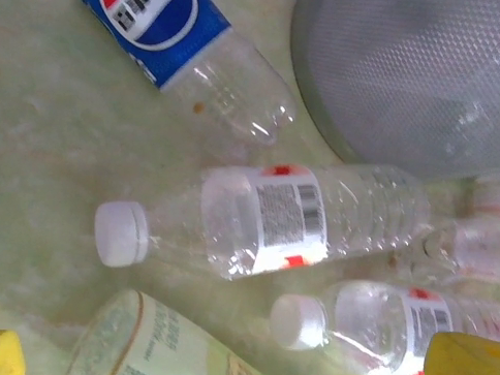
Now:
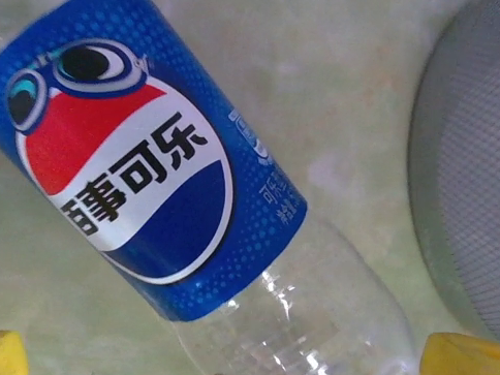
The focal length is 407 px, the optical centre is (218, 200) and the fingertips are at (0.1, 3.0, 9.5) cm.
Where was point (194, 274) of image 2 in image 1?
[179, 42]
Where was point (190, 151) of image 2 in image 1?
out of view
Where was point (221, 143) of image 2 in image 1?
out of view
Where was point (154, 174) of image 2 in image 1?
out of view
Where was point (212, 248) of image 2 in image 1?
[187, 29]
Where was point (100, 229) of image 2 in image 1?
[137, 20]
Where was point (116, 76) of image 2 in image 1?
out of view
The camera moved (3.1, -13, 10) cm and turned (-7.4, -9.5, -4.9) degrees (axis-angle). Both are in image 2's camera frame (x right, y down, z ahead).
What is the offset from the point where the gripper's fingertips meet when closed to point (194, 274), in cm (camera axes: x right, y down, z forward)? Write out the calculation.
Match in image 1: (179, 42)
Lens distortion: small
Corrected for the turn = (179, 42) rotated by (7.4, 9.5, 4.9) degrees = (263, -22)
Disparity in y = -22 - 274 = -296 px
Pixels from centre = -22 - 200 = -222 px
Depth = (focal length * move down - pixels from centre * move ahead) / disparity = (407 * (-13) - (-222) * 10) / (-296) = (-5291 - (-2220)) / (-296) = -3071 / (-296) = 10.4 cm
Right of the camera = (x - centre x) * depth / focal length = (194 - 218) * 10.4 / 407 = -0.6 cm
Down from the camera = (y - centre y) * depth / focal length = (274 - 200) * 10.4 / 407 = 1.9 cm
Offset = (right, down, depth) - fingertips = (-0.6, 1.9, 10.4) - (0.1, 3.0, 9.5) = (-0.7, -1.1, 0.9) cm
Between the fingers? maybe
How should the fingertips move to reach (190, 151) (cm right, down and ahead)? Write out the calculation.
Match in image 1: out of view, so can't triangulate
Estimated depth: about 9.1 cm
Right of the camera = (x - centre x) * depth / focal length = (190 - 218) * 9.1 / 407 = -0.6 cm
Down from the camera = (y - centre y) * depth / focal length = (151 - 200) * 9.1 / 407 = -1.1 cm
Offset = (right, down, depth) - fingertips = (-0.6, -1.1, 9.1) - (0.1, 3.0, 9.5) = (-0.7, -4.1, -0.4) cm
Between the fingers? no
